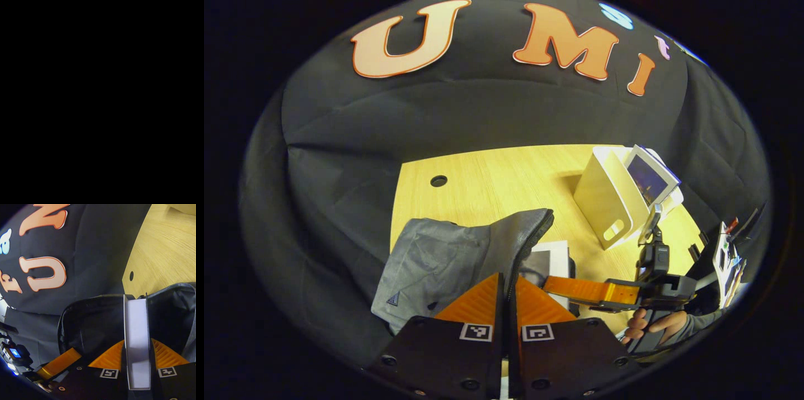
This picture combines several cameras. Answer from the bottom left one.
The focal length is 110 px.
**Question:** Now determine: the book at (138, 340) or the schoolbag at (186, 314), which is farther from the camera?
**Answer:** Looks like the schoolbag.

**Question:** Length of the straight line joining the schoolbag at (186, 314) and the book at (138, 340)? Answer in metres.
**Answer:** They're about 0.127 metres apart.

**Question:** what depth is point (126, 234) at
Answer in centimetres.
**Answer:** 45.4 centimetres, roughly.

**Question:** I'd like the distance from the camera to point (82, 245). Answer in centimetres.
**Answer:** Approximately 50.2 centimetres.

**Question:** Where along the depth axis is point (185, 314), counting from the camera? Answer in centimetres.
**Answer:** It's about 15.5 centimetres away.

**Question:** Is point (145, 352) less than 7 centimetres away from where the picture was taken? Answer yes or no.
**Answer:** No.

